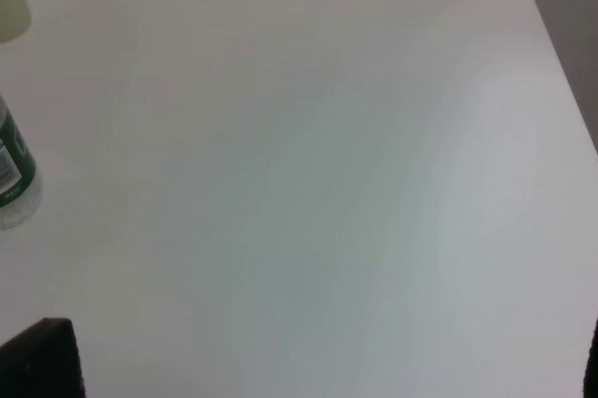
Input: Fingertips: closer than 500 mm to the bottle at (21,178)? Return JSON.
Output: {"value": true}
